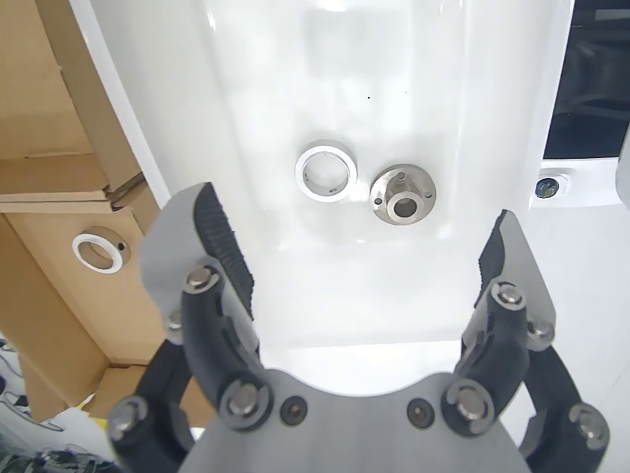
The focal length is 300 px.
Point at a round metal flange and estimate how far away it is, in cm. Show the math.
Pixel: (404, 190)
Edges: (371, 205), (434, 184)
Apparent size = √((434 - 371)² + (205 - 184)²) = 66 px
Actual size ≈ 5.4 cm
Distance = focal length · actual size / apparent size = 300 · 5.4 / 66 = 24.5 cm
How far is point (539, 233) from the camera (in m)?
1.087
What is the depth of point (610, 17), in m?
0.512
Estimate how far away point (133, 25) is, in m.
0.194
